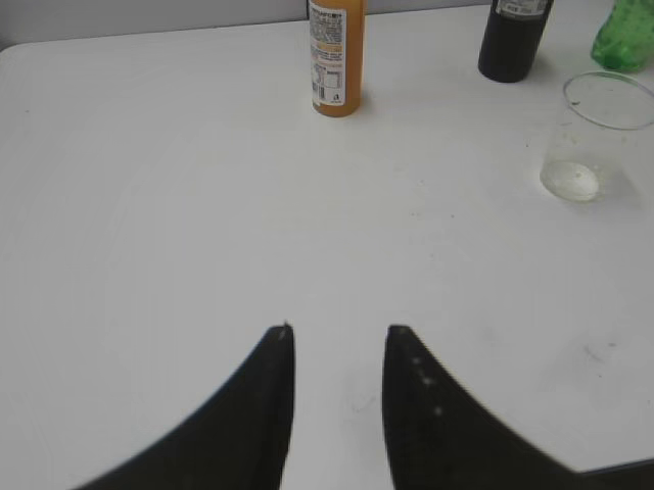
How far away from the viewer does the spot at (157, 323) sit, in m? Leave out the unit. 0.373
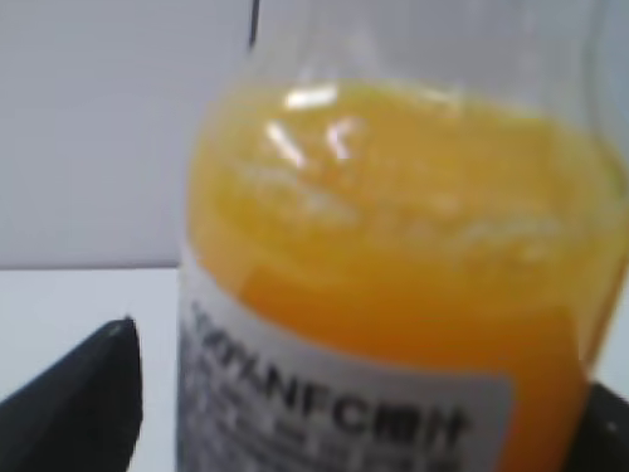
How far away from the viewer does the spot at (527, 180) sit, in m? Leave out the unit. 0.308
